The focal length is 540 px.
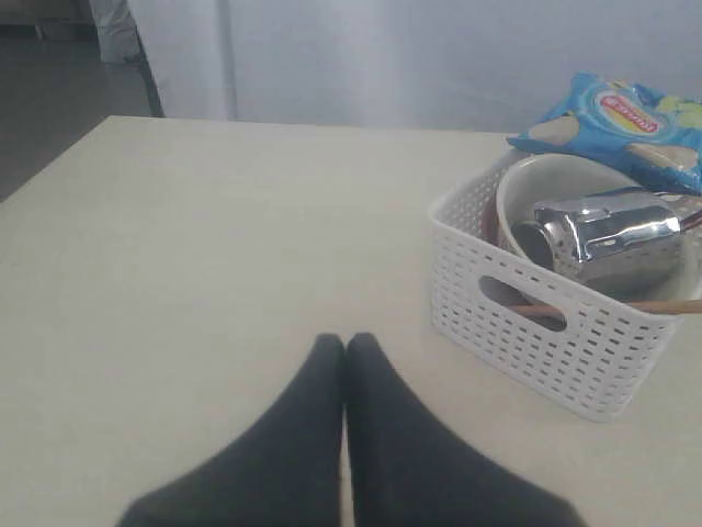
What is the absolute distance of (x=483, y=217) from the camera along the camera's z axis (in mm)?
382

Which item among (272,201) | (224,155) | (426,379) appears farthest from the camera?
(224,155)

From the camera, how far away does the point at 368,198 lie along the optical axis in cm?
57.9

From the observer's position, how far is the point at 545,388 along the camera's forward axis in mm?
332

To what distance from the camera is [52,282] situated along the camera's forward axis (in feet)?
1.463

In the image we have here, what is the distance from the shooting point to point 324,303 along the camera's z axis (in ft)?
1.405

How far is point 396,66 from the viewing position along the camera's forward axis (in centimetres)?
89.3

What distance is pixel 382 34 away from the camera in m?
0.861

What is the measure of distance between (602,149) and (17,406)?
1.374ft

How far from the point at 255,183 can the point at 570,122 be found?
34.1 cm

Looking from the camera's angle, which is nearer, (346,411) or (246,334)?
(346,411)

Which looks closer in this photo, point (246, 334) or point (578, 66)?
point (246, 334)

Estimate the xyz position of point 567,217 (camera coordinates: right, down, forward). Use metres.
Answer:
(0.130, -0.013, 0.323)

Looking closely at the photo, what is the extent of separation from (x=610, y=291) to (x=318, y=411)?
298 mm

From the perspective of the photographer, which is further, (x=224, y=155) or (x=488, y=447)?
(x=224, y=155)

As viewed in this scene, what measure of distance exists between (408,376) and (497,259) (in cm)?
10.8

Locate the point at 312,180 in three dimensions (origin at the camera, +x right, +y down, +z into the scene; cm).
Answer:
(-4.3, -6.7, 61.3)

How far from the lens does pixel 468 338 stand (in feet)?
1.177

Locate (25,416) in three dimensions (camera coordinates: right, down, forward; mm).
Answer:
(-198, 108, 333)

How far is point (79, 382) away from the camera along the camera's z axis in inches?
14.08

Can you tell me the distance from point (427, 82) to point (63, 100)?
2035 mm

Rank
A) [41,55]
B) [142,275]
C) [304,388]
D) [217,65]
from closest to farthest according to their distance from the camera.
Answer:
[304,388] → [142,275] → [217,65] → [41,55]

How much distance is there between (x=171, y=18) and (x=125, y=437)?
2.353ft
